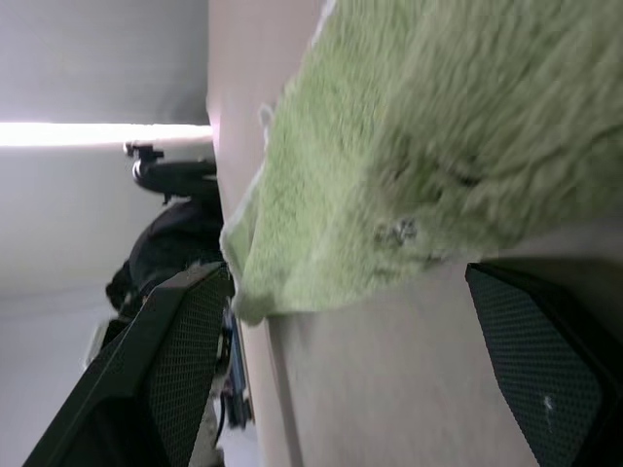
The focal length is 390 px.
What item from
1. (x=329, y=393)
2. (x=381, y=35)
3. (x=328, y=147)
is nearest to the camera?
(x=381, y=35)

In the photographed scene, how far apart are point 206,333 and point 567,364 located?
0.228 feet

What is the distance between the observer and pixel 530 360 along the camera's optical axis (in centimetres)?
7.2

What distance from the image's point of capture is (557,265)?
7.7cm

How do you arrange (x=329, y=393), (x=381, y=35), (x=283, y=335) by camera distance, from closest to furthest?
(x=381, y=35) < (x=329, y=393) < (x=283, y=335)

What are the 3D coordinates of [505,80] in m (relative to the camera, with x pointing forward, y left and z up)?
(0.061, -0.032, 0.025)

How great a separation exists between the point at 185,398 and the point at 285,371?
0.275 meters

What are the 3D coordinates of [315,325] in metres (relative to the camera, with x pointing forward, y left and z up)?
(0.237, -0.006, -0.056)

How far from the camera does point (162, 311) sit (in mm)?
68

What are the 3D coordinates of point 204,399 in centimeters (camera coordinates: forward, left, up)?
(8.3, 2.2, -3.6)

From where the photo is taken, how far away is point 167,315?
67 millimetres

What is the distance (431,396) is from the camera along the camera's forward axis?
12.4cm

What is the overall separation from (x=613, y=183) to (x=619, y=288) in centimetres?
2.1

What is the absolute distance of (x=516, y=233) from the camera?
0.075 m

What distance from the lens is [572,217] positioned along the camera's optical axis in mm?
69

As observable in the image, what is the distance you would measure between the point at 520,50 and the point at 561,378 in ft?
0.179

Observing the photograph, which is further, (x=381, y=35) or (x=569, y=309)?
(x=381, y=35)

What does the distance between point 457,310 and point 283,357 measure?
25.6 cm

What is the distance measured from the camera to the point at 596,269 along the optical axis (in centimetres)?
7.1

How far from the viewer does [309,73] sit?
136 millimetres

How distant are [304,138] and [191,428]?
0.364ft

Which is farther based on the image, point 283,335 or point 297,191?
point 283,335

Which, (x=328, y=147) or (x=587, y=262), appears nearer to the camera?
(x=587, y=262)
